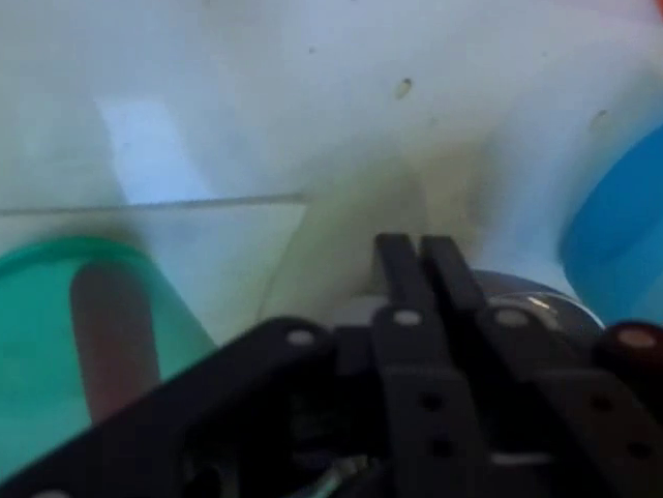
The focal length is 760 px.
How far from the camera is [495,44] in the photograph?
0.770 ft

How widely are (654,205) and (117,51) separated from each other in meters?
0.23

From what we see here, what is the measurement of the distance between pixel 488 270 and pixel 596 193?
0.206ft

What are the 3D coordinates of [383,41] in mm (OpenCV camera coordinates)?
(14, -57, 208)

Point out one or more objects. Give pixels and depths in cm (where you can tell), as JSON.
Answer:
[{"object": "pink utensil", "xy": [114, 337], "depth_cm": 17.4}, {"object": "steel bowl", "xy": [564, 305]}]

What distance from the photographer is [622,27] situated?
0.878 feet

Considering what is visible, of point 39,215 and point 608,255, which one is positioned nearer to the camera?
point 39,215

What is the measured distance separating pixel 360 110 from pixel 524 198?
110 mm

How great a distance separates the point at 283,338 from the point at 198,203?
0.10 m

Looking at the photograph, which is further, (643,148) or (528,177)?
(643,148)

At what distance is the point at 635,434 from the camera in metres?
0.10

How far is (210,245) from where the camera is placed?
0.22 meters

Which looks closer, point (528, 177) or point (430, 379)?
point (430, 379)

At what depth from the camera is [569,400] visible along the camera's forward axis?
102 mm

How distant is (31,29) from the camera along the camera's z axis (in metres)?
0.15

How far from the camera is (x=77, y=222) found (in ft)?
0.62

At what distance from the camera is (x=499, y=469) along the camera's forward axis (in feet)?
0.30

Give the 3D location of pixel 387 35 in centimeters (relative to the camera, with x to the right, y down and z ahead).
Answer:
(1.5, -5.9, 20.7)
